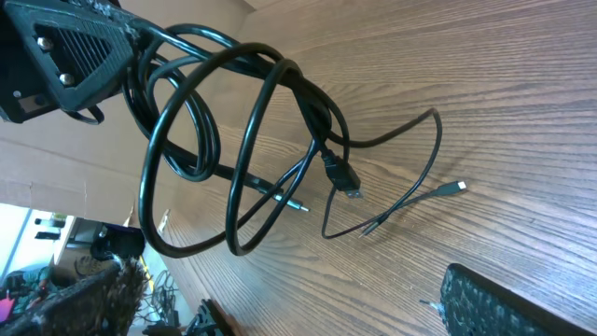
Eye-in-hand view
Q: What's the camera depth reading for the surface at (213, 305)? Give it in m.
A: Approximately 0.617 m.
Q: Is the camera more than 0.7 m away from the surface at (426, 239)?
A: Nope.
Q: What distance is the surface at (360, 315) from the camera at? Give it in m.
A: About 0.380 m.
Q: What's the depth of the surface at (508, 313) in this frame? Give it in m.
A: 0.068 m from the camera.
